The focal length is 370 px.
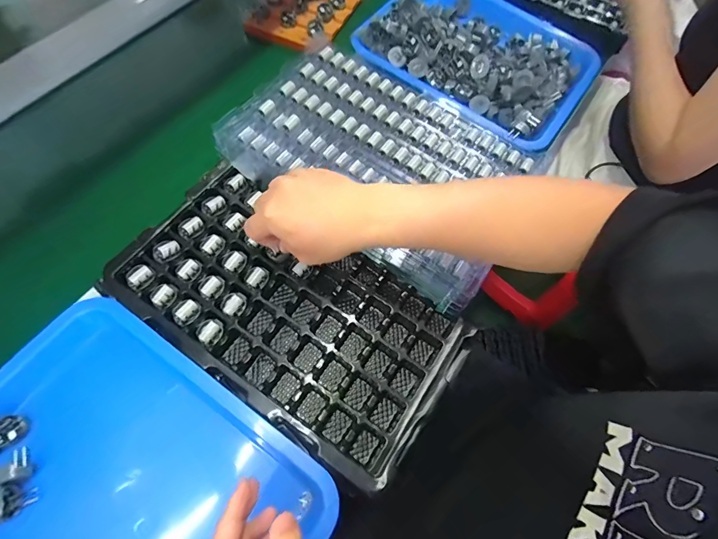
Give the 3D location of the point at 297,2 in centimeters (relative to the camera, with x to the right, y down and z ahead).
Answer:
(-10.3, -44.3, 61.0)

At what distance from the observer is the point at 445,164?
46.3cm

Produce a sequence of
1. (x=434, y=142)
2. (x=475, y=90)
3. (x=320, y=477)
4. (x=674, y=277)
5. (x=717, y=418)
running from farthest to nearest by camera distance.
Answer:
(x=475, y=90), (x=434, y=142), (x=320, y=477), (x=674, y=277), (x=717, y=418)

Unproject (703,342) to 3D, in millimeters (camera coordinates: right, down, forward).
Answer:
(224, 48, 238)

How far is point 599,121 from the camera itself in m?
0.74

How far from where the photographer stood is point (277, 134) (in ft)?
1.54

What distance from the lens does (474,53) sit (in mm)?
522

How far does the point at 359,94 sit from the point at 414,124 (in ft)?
0.28

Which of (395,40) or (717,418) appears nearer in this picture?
(717,418)

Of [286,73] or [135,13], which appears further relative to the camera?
[135,13]

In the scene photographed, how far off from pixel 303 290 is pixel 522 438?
0.29 m

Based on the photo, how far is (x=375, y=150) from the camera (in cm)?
46.5

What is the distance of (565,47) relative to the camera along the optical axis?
0.58 m

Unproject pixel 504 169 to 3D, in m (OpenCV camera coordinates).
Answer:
(0.185, -0.127, 0.468)

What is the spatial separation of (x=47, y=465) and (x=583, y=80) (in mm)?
859

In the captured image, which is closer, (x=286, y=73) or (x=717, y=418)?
(x=717, y=418)

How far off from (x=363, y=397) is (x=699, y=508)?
10.34 inches

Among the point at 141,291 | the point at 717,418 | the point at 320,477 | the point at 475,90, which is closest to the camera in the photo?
the point at 717,418

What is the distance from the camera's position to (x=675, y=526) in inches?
8.10

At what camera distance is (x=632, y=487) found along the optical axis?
0.802 ft

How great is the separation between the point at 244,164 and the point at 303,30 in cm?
29.8

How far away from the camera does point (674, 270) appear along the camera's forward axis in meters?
0.25

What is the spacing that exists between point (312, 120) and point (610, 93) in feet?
2.22
